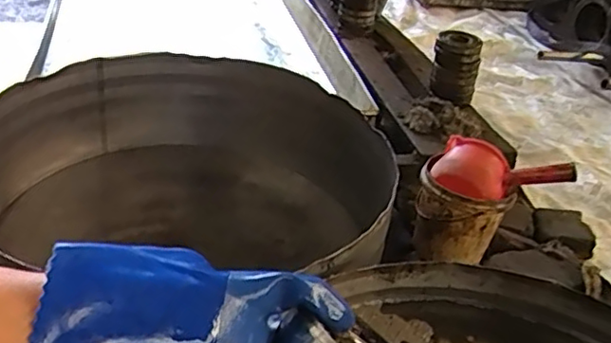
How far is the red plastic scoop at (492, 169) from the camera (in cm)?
113.6
